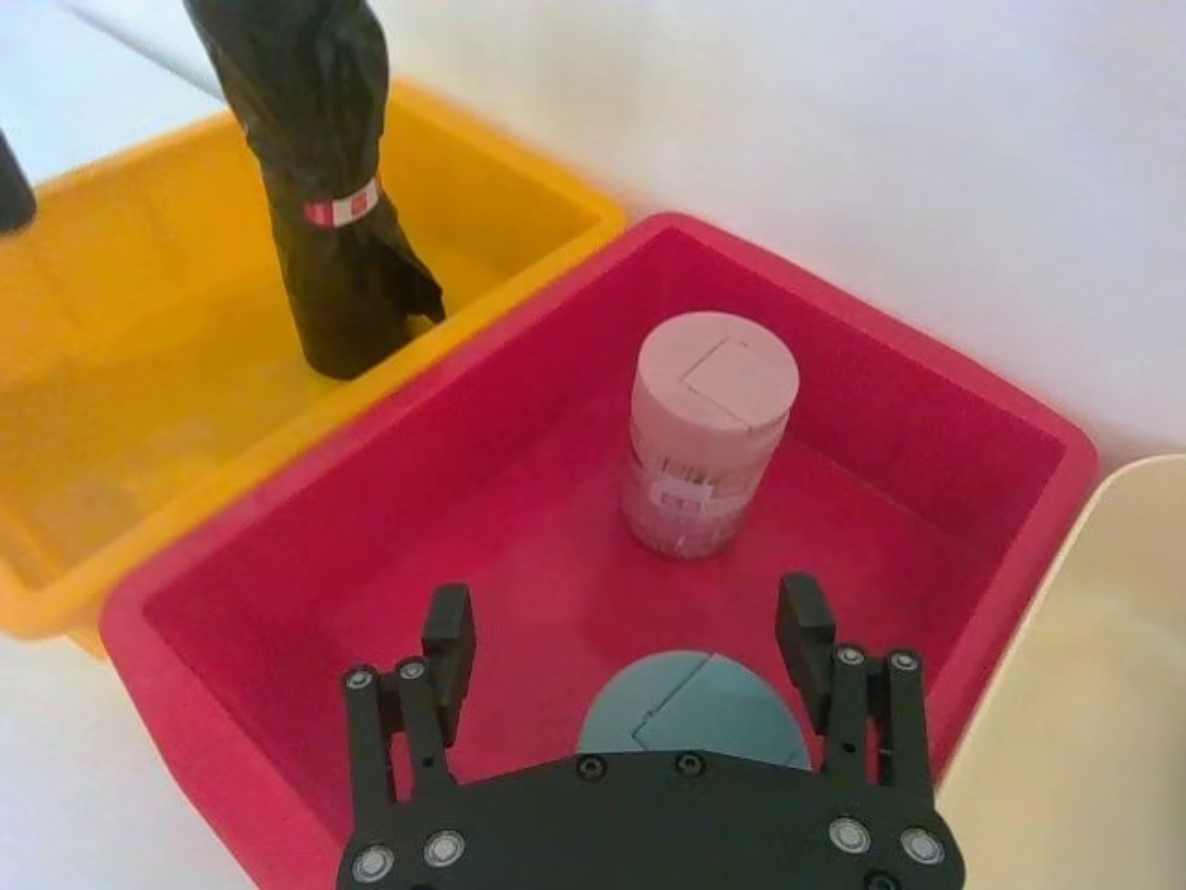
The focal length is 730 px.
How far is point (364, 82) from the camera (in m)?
0.213
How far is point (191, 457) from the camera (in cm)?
28.1
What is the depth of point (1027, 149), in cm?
21.5
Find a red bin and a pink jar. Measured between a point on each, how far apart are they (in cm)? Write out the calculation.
Red bin: pixel (890, 427), depth ≈ 27.1 cm
Pink jar: pixel (708, 436), depth ≈ 21.1 cm
Gap in the image plane ≈ 7.7 cm
Depth gap = 27.1 - 21.1 = 6.0 cm
Straight-line distance = sqrt(gap in the image plane^2 + depth gap^2) = sqrt(7.7^2 + 6.0^2) = 9.8 cm
